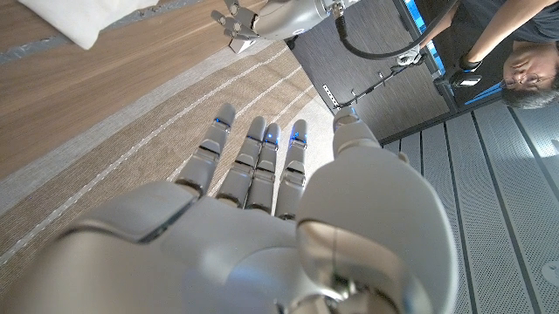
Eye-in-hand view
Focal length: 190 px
### depth check: the spot at pixel (483, 115) beyond the cloth at (87, 21)? True or false?
True.

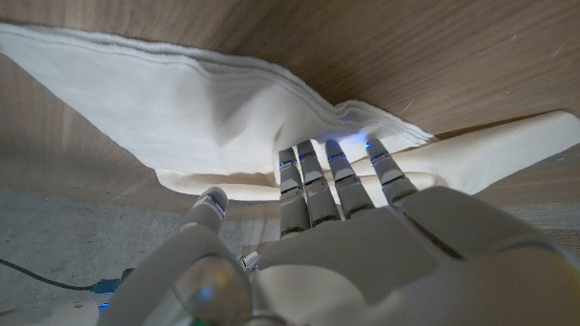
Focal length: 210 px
### depth check: the spot at pixel (154, 191) beyond the spot at pixel (400, 61)? True or false?
True.

